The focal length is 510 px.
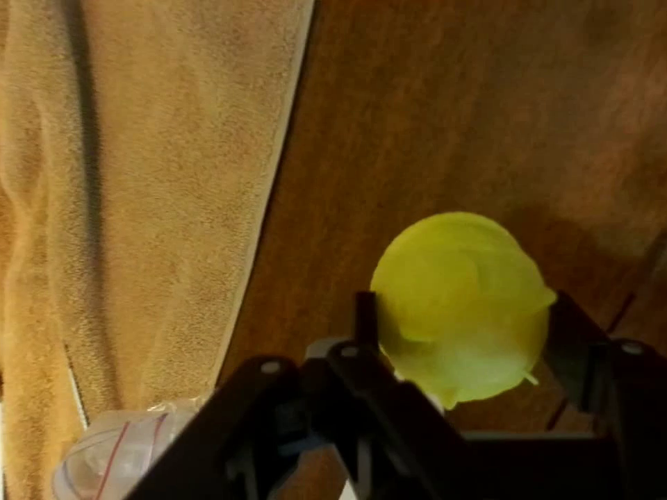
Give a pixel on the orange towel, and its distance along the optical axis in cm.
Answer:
(164,173), 32.4 cm

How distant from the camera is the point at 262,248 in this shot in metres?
0.301

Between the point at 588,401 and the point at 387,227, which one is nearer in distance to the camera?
the point at 588,401

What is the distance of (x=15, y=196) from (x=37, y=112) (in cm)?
7.7

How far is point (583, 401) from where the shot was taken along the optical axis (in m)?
0.131

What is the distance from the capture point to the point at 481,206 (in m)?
0.216

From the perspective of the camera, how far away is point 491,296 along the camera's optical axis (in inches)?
5.44

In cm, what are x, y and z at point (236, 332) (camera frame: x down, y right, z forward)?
(5.2, -6.0, 32.3)

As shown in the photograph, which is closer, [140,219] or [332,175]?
[332,175]

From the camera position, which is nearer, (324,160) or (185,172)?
(324,160)

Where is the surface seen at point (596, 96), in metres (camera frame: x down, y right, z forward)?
(-0.058, 0.098, 0.184)

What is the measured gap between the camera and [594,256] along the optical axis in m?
0.190

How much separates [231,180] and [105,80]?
0.114m

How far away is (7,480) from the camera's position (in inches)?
17.81

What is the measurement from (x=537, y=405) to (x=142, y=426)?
191 millimetres

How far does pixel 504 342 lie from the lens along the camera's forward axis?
0.453 ft

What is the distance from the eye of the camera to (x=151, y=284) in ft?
1.128

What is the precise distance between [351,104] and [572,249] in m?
0.125
